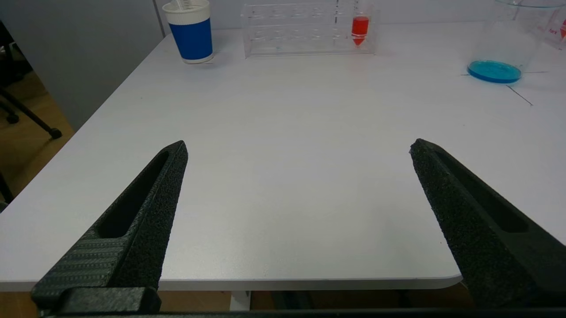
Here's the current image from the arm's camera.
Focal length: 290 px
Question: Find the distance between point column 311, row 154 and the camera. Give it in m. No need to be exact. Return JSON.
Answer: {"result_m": 0.32}

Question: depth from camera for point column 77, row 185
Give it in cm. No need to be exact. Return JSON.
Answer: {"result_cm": 30}

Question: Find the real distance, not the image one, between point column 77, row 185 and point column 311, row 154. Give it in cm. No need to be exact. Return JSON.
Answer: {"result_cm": 25}

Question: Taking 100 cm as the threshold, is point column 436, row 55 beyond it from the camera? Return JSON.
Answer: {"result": false}

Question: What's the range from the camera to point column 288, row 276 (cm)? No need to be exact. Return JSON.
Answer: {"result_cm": 22}

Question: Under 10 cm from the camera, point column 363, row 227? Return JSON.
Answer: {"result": false}

